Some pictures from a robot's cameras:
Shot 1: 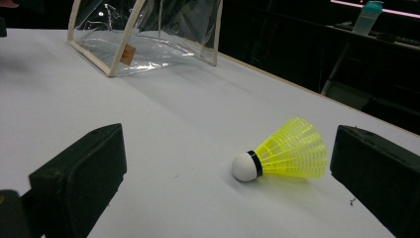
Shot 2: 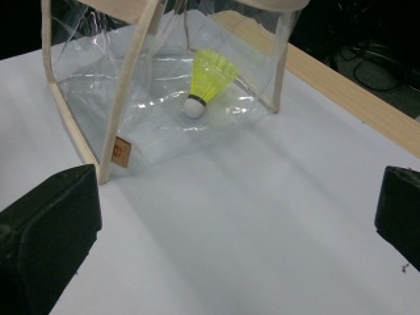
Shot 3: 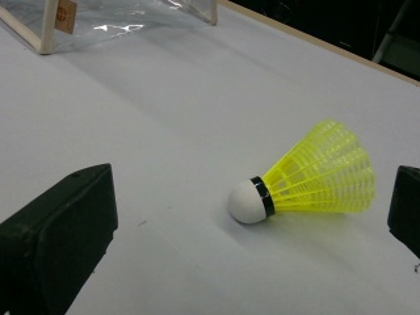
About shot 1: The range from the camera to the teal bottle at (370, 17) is 0.936 m.
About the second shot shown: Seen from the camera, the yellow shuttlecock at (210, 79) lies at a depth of 0.363 m.
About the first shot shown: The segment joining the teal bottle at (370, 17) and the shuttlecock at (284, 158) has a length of 1.084 m.
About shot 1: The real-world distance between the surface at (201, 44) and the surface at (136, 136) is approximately 0.327 m.
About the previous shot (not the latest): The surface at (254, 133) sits 0.361 m from the camera.
